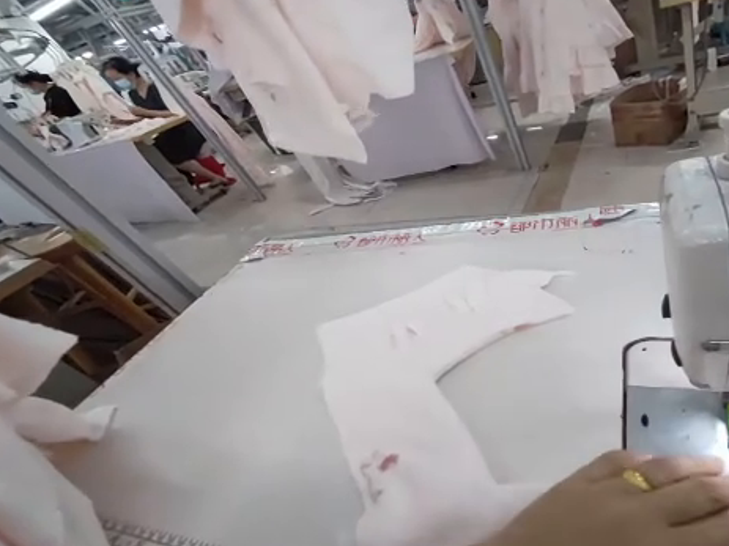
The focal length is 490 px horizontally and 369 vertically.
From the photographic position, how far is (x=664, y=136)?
2.071m

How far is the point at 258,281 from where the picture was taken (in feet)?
2.227

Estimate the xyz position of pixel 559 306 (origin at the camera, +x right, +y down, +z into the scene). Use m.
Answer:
(0.172, 0.037, 0.411)

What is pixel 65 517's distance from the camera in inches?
13.03

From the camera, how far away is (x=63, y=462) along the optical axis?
1.692 ft

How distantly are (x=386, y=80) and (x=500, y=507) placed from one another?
51.3 cm

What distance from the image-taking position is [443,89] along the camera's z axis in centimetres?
215.8

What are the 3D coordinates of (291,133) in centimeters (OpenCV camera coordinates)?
(-8.9, -24.0, 63.7)

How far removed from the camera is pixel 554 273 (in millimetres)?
449

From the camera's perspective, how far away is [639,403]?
311 millimetres

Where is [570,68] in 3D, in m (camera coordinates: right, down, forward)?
(0.882, -1.154, 1.915)

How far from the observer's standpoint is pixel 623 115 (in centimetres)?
197.8

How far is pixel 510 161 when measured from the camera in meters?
2.447

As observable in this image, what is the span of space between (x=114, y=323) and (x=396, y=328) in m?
1.775
